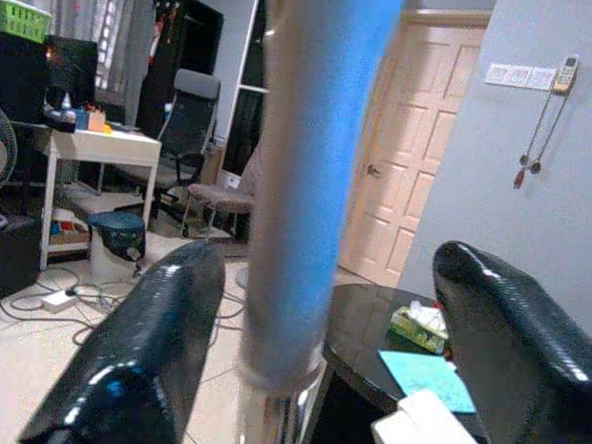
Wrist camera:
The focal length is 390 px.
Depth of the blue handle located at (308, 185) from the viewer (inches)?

3.4 in

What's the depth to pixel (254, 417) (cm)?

11.5 cm

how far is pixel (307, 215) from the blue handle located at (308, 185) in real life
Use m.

0.007 m

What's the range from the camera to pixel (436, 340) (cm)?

107.8 cm

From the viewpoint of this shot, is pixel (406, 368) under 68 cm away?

No

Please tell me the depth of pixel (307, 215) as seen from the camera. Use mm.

89 mm

